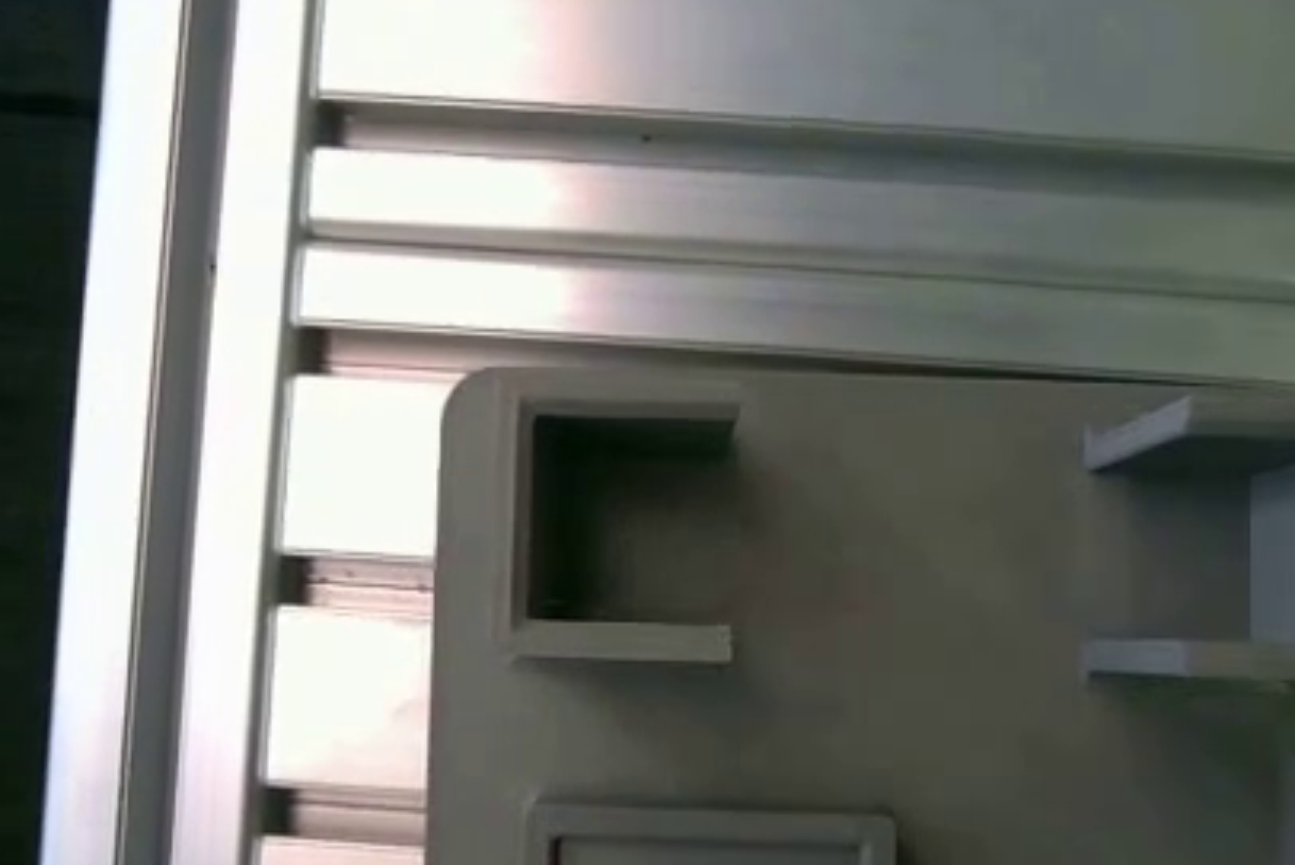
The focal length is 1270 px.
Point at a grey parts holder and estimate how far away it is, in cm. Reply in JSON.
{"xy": [1271, 556], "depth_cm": 20.0}
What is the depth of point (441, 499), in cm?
21.3
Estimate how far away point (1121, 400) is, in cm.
21.0
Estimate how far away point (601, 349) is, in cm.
21.9
